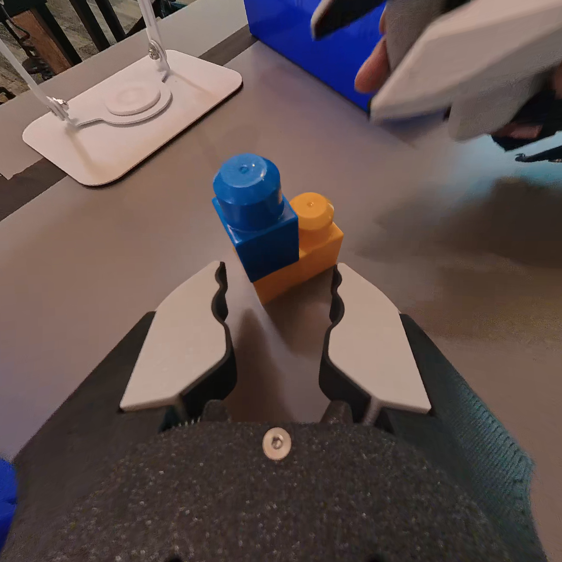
Please report how much more distance separates the camera from point (416, 240) than from point (402, 102). (in inches) A rough figure will do.
The gap is 4 in.

Report the point-to-point distance between point (416, 240) and point (402, 102). (in inches) A rough figure will do.
Roughly 5 in.

distance from camera to point (18, 292) (inches)? A rough figure will do.
Roughly 7 in.

What's farther from the viewpoint: point (266, 289) or point (365, 364)?
Point (266, 289), by depth.

How far into the scene is point (537, 464), counting from the camera (inches)? A rough figure will do.
Somewhere near 5 in.

Distance, point (537, 464) to point (266, 289) (inches)? A rough figure will do.
It comes to 7 in.

What is the depth value of point (406, 54) (inches)? A rough figure will do.
The camera is 5 in from point (406, 54).

What is the true 3D distance from point (365, 364) to point (406, 54) (inches)? A rough figure will do.
The distance is about 6 in.

